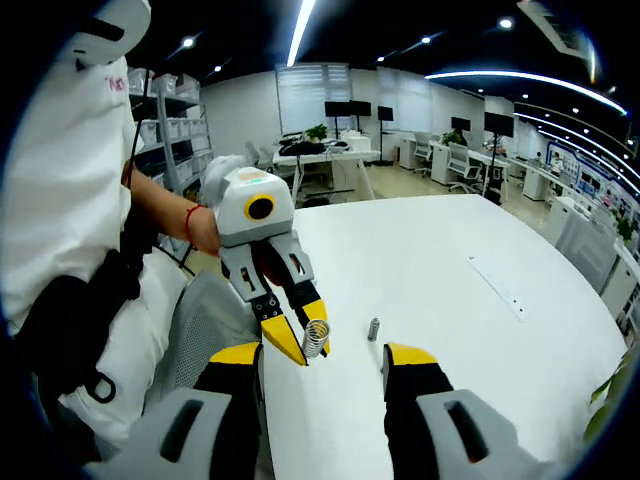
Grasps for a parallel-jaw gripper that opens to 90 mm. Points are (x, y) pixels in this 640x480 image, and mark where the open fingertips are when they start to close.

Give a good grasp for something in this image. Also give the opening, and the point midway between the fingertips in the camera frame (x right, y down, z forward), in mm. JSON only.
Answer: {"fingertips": [[363, 329], [383, 332]], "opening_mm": 37, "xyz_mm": [87, 148, 348]}

